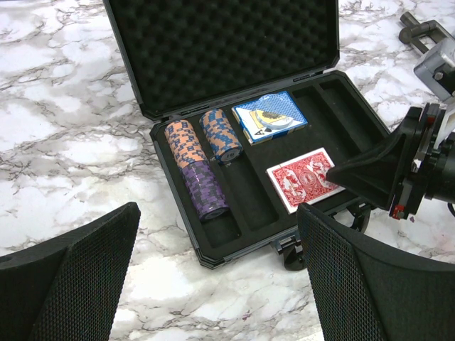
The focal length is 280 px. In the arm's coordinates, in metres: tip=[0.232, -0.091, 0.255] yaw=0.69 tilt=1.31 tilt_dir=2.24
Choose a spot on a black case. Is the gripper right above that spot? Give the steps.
Black case: at (197, 56)
Going straight down, the gripper lands at: (208, 259)
Offset right in the picture ≈ -0.026 m
Offset up in the picture ≈ 0.277 m
Picture right, in the arm's axes = (cos(yaw), sin(yaw)) = (cos(0.69), sin(0.69)) = (0.771, 0.637)
Picture up, in the arm's axes = (-sin(yaw), cos(yaw)) = (-0.637, 0.771)
Move = offset right · picture right + offset up · picture up = -0.026 · (0.771, 0.637) + 0.277 · (-0.637, 0.771) = (-0.196, 0.197) m
Target = tip + move = (0.232, -0.091) + (-0.196, 0.197) = (0.036, 0.106) m
Distance to move = √((-0.196)² + 0.197²) = 0.278 m
Lined up (within 0.02 m)? 0.278 ≥ 0.02, so no
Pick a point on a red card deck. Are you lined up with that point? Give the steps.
Red card deck: at (299, 181)
Going straight down, the gripper lands at: (208, 259)
Offset right in the picture ≈ 0.114 m
Offset up in the picture ≈ 0.099 m
Picture right, in the arm's axes = (cos(yaw), sin(yaw)) = (cos(0.69), sin(0.69)) = (0.771, 0.637)
Picture up, in the arm's axes = (-sin(yaw), cos(yaw)) = (-0.637, 0.771)
Move = offset right · picture right + offset up · picture up = 0.114 · (0.771, 0.637) + 0.099 · (-0.637, 0.771) = (0.025, 0.149) m
Target = tip + move = (0.232, -0.091) + (0.025, 0.149) = (0.257, 0.058) m
Distance to move = √(0.025² + 0.149²) = 0.151 m
Lined up (within 0.02 m)? 0.151 ≥ 0.02, so no
